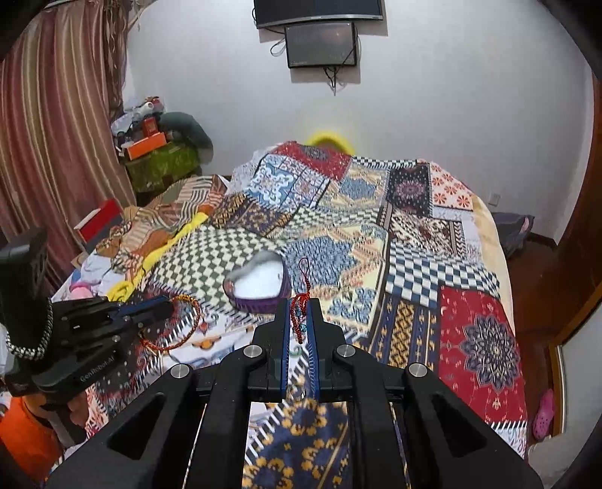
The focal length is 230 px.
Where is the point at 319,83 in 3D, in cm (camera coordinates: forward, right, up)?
(112.1, 15.6, 98.2)

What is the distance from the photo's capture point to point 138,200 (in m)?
1.605

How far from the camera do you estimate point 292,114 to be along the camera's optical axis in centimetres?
130.4

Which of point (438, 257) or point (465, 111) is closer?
point (438, 257)

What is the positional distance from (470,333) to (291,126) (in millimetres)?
1473

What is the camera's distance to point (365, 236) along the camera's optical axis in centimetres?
39.8

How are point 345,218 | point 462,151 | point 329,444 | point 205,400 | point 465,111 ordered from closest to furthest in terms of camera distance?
point 205,400 < point 329,444 < point 345,218 < point 465,111 < point 462,151

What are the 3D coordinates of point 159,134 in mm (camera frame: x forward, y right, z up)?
(1218, -886, 756)

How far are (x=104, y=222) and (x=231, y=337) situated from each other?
1.139 metres

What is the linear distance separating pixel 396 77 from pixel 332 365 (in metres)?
1.442

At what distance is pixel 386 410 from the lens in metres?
0.050

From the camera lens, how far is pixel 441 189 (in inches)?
22.58

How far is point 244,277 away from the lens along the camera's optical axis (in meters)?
0.358

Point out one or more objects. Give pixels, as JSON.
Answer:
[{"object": "floppy red beaded cord charm", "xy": [300, 312]}]

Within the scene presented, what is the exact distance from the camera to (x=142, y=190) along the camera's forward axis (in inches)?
59.41

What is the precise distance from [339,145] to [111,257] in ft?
4.409

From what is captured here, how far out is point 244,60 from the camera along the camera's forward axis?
3.663ft

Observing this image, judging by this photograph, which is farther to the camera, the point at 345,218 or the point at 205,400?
the point at 345,218
